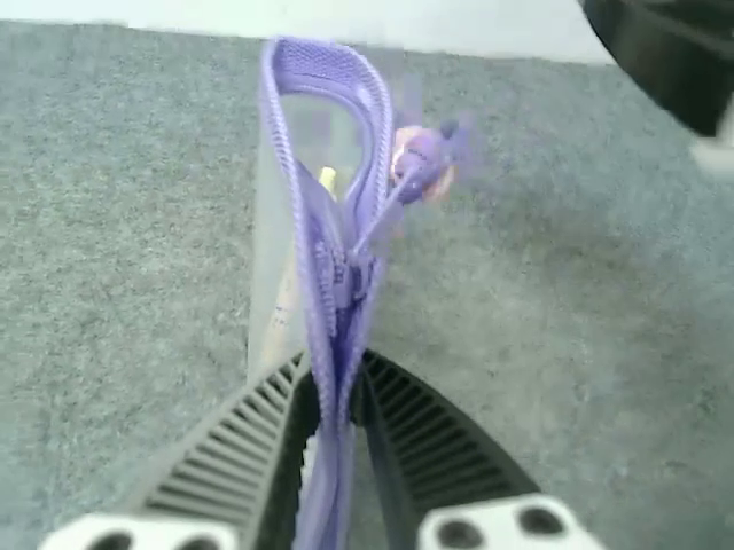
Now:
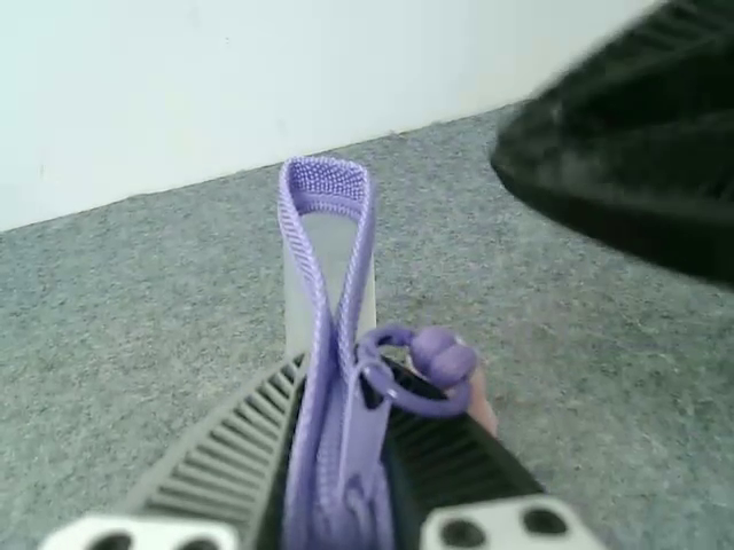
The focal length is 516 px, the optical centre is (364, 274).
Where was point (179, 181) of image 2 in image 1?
[163, 25]
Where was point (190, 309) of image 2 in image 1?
[150, 176]
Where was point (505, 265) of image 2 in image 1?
[473, 226]
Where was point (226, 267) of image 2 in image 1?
[198, 141]
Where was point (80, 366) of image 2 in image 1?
[19, 202]
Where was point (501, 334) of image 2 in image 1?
[451, 292]
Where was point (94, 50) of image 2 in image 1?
out of view
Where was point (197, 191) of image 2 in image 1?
[181, 43]
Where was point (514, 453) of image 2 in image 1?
hidden
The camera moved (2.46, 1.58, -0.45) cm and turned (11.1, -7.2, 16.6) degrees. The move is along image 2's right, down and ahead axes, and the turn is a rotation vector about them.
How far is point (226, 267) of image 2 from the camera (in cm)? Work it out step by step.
Match in image 1: (198, 141)
Lens distortion: small
Without the rotation = (198, 141) rotated by (-11.1, 7.2, -16.6) degrees = (254, 286)
Parallax in x = 254 − 226 = 28 px
Pixels from centre = 254 − 364 = -110 px
Depth = (focal length × move right − pixels from centre × move ahead) ÷ parallax = (516 × 2.46 − (-110) × (-0.45)) ÷ 28 = (1269.36 − 49.5) ÷ 28 = 1219.86 ÷ 28 = 43.6 cm
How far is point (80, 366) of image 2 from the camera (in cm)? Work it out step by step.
Match in image 1: (19, 202)
Lens distortion: small
Without the rotation = (19, 202) rotated by (-11.1, 7.2, -16.6) degrees = (111, 389)
Parallax in x = 111 − 80 = 31 px
Pixels from centre = 111 − 364 = -253 px
Depth = (focal length × move right − pixels from centre × move ahead) ÷ parallax = (516 × 2.46 − (-253) × (-0.45)) ÷ 31 = (1269.36 − 113.85) ÷ 31 = 1155.51 ÷ 31 = 37.3 cm
